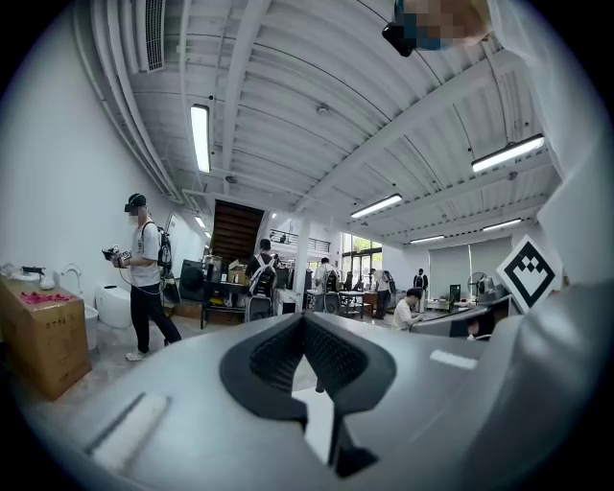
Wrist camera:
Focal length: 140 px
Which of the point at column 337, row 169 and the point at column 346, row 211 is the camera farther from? The point at column 346, row 211.
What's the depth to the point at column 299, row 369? About 1.4 m.
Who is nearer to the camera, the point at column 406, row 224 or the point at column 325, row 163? The point at column 325, row 163.
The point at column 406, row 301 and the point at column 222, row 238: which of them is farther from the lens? The point at column 222, row 238.
